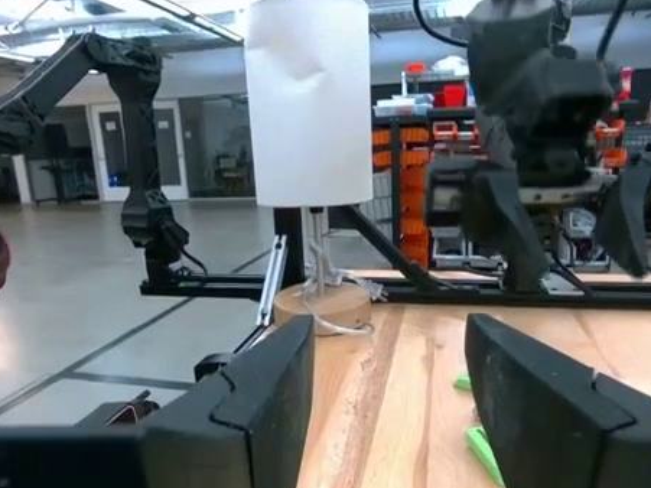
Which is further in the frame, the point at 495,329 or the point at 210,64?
the point at 210,64

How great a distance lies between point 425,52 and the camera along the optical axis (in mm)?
4740

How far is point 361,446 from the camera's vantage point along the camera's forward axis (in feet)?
1.263

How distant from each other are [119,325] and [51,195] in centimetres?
361.6

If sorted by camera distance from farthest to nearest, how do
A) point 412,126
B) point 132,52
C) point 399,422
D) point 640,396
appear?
point 412,126, point 132,52, point 399,422, point 640,396

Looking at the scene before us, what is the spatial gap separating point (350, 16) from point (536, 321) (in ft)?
1.483

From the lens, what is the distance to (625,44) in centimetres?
424.1

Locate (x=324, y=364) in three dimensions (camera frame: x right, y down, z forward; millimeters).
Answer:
(-1, 137, 530)

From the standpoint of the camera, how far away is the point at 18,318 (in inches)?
128.12

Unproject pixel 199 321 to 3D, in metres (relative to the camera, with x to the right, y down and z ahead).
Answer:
(-0.805, 0.500, 3.037)

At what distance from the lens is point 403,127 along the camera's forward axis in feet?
8.491

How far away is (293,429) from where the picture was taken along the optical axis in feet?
0.269

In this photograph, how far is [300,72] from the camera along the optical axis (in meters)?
0.541

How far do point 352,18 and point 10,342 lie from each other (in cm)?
310.8

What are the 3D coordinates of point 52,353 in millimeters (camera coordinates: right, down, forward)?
(-1535, 616, 2666)

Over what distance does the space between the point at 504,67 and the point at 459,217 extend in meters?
0.117

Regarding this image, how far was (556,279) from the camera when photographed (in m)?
0.702

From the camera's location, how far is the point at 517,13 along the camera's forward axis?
322mm

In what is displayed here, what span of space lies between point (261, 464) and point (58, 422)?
91.11 inches

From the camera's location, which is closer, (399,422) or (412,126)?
(399,422)

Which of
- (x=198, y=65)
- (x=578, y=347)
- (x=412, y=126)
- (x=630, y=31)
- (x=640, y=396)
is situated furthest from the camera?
(x=198, y=65)

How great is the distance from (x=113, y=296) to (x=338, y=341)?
3455mm

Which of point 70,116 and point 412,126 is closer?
point 412,126
